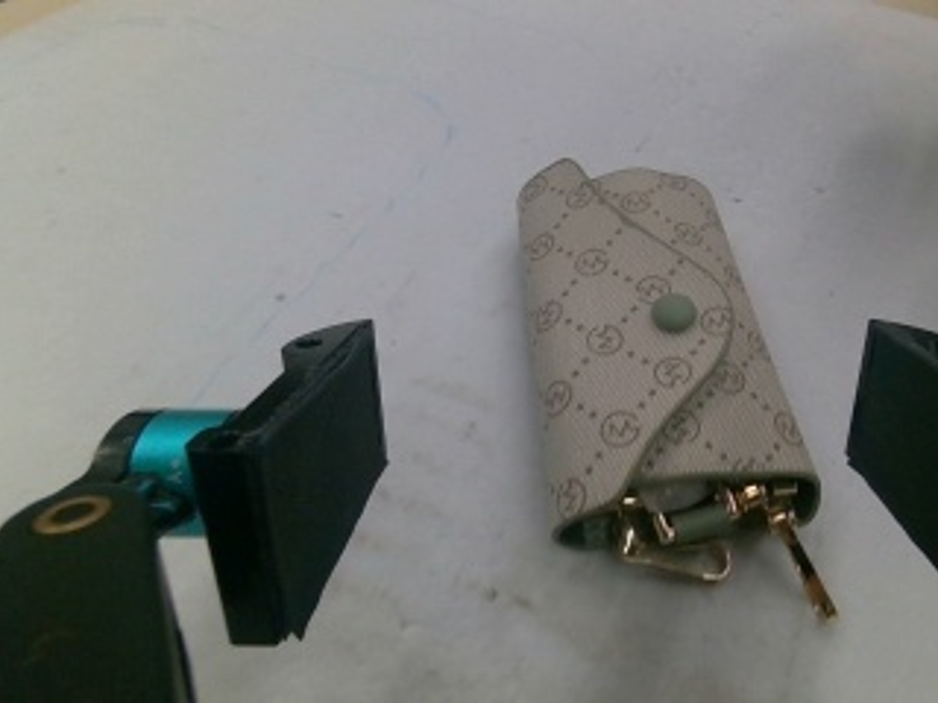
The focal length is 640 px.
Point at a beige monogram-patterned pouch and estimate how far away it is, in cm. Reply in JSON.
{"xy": [675, 446], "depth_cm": 13.7}
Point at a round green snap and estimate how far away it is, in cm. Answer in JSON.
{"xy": [675, 311], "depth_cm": 14.9}
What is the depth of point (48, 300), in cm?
18.5
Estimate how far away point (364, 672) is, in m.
0.131
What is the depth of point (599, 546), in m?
0.147
